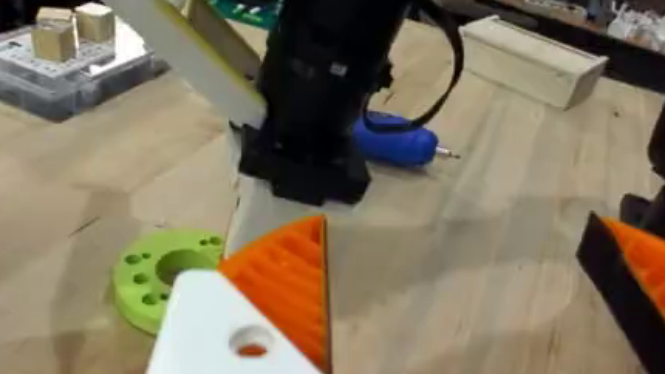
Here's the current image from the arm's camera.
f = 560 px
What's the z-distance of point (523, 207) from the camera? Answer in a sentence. The depth is 54.4 centimetres.
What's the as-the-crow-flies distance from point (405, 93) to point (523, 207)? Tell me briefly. Around 25.3 centimetres.
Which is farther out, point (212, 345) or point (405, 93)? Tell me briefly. Farther: point (405, 93)
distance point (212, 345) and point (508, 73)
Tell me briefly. ~78.0 centimetres
